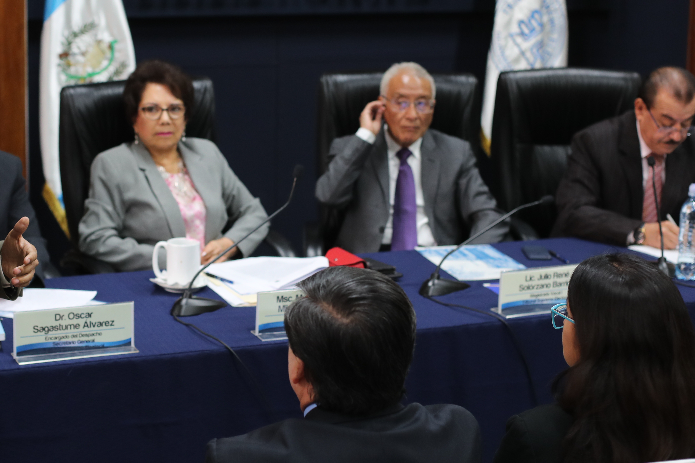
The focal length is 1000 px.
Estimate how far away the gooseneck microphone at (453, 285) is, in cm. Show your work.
Edge pixels: (420, 293), (551, 195)
True size across the line of sight ≈ 40.3 cm
Size in the image = sqrt((551 - 420)^2 + (293 - 195)^2) = 164 px
Distance from the camera = focal length * true size / size in the image = 1000 * 40.3 / 164 = 245.7 cm
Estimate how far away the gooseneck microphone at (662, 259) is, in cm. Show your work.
Edge pixels: (650, 154), (666, 275)
True size across the line of sight ≈ 32.3 cm
Size in the image = sqrt((666 - 650)^2 + (275 - 154)^2) = 122 px
Distance from the camera = focal length * true size / size in the image = 1000 * 32.3 / 122 = 264.8 cm
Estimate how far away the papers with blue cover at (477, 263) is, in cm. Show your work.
Edge pixels: (415, 250), (525, 267)
True size across the line of sight ≈ 30.2 cm
Size in the image = sqrt((525 - 415)^2 + (267 - 250)^2) = 111 px
Distance from the camera = focal length * true size / size in the image = 1000 * 30.2 / 111 = 272.1 cm
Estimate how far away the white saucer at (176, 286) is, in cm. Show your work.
Edge pixels: (150, 281), (210, 277)
True size across the line of sight ≈ 14.6 cm
Size in the image = sqrt((210 - 150)^2 + (281 - 277)^2) = 60 px
Distance from the camera = focal length * true size / size in the image = 1000 * 14.6 / 60 = 243.3 cm
